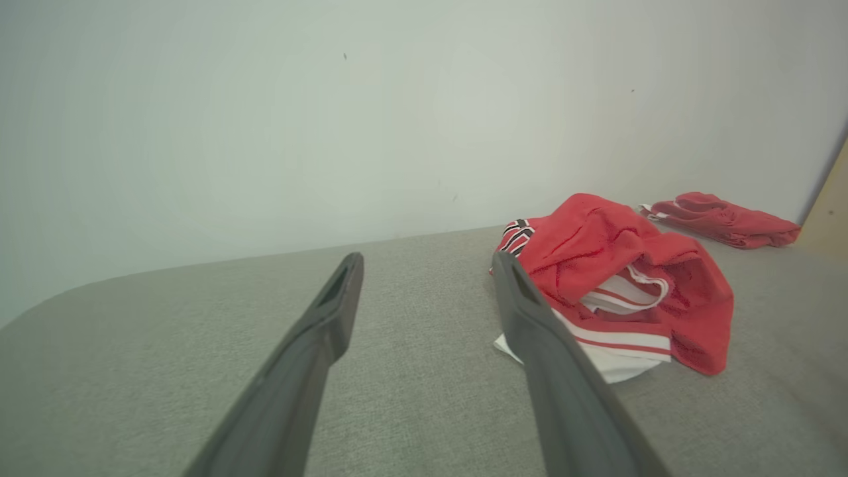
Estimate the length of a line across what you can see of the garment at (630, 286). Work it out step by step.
Actual span ~ 17.7 cm
Opposite edges: (560, 206), (708, 375)
Span in pixels = sqrt((708 - 560)**2 + (375 - 206)**2) = 225 px
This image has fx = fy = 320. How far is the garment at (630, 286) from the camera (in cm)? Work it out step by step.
Depth = focal length * actual span / span in pixels = 320 * 17.7 / 225 = 25.2 cm
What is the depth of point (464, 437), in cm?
20.2
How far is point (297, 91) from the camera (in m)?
0.493
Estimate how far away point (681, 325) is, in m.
0.251
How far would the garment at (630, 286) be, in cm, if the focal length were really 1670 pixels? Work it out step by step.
Depth = focal length * actual span / span in pixels = 1670 * 17.7 / 225 = 131.4 cm
